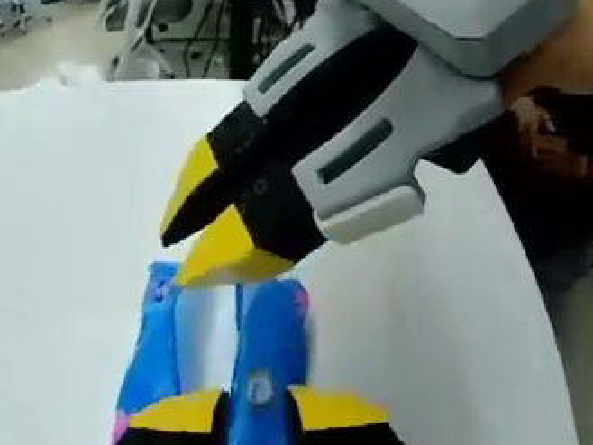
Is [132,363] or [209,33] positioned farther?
[209,33]

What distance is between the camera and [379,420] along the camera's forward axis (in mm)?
88

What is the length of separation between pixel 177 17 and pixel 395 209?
225.5 centimetres

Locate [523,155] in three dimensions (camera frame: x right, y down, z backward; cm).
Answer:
(52.2, -14.9, -75.1)

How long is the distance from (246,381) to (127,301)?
127 millimetres

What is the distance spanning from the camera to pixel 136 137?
375 mm

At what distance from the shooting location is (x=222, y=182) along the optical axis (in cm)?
14.5

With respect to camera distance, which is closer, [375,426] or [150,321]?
[375,426]

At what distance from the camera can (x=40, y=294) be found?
0.782ft

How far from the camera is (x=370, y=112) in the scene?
0.357 feet

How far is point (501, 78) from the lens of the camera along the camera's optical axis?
89mm

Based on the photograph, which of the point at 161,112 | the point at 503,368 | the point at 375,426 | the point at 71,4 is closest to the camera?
the point at 375,426

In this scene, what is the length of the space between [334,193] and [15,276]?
0.28 metres

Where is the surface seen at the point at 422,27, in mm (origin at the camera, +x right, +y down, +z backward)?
(34, -50, -87)

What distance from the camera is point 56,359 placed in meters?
0.21

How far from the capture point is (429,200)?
1.142ft

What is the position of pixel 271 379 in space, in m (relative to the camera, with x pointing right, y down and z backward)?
(-0.011, 0.077, -0.177)

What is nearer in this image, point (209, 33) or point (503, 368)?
point (503, 368)

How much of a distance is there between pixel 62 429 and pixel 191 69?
79.94 inches

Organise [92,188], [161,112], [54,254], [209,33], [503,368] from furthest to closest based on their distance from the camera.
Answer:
1. [209,33]
2. [161,112]
3. [92,188]
4. [54,254]
5. [503,368]

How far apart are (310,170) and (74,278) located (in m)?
0.23

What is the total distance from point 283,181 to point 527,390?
245 millimetres

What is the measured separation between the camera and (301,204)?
0.12 m
